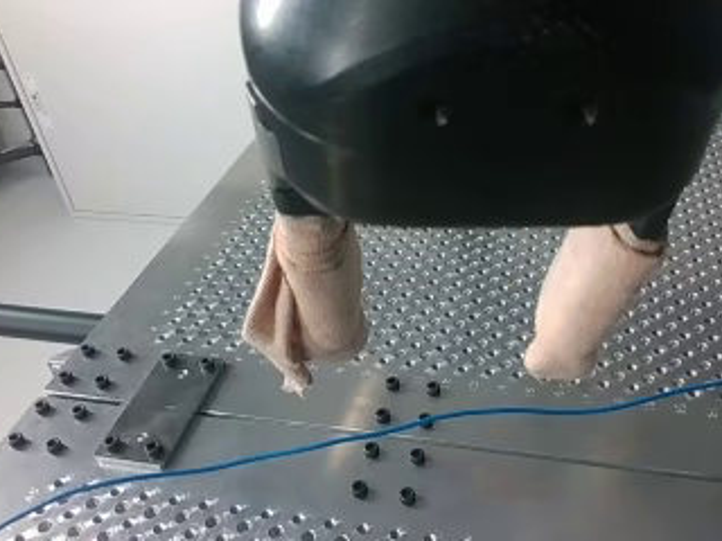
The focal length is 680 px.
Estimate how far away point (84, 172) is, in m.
1.872
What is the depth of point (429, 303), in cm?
56.5
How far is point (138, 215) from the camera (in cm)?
193.4
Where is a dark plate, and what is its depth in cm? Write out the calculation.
Position in the image: (161, 406)
Endpoints: (123, 470), (198, 357)
Span in pixels = sqrt((198 - 123)^2 + (470 - 357)^2) = 136 px
Physical span: about 9.8 cm
Distance = focal length * physical span / span in pixels = 680 * 9.8 / 136 = 49.0 cm
